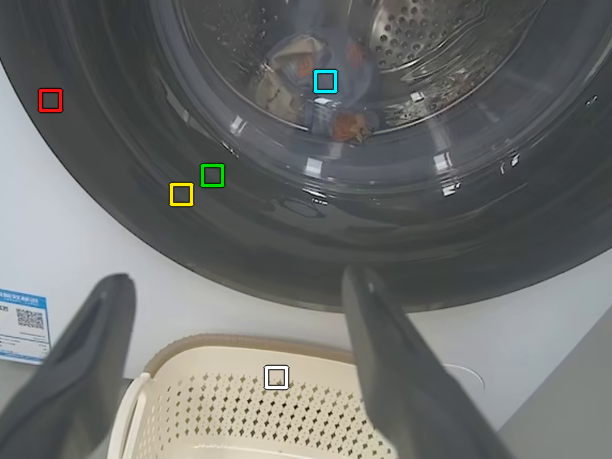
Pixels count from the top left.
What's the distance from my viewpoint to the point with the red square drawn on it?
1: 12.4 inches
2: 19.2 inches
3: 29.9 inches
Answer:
1: 12.4 inches
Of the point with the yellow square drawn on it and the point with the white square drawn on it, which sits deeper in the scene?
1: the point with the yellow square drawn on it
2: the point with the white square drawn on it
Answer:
2: the point with the white square drawn on it
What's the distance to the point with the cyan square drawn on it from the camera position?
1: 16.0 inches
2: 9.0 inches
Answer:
1: 16.0 inches
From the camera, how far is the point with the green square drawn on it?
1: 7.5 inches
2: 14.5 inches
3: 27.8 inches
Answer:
2: 14.5 inches
